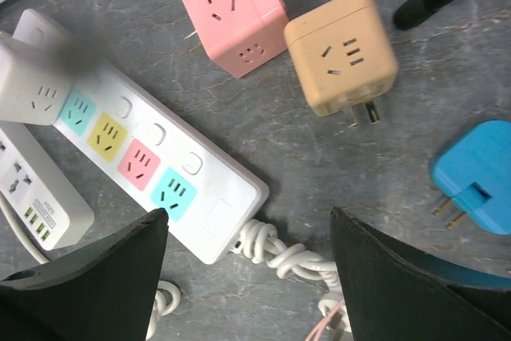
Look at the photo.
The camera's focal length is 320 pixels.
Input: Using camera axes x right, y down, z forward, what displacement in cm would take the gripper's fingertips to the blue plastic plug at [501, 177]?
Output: 16.1, -1.8, 5.2
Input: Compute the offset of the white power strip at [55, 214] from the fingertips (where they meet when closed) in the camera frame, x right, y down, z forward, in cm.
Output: -18.6, 1.7, 15.5
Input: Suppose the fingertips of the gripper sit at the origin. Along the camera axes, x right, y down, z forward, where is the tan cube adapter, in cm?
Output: 5.3, -10.3, 4.3
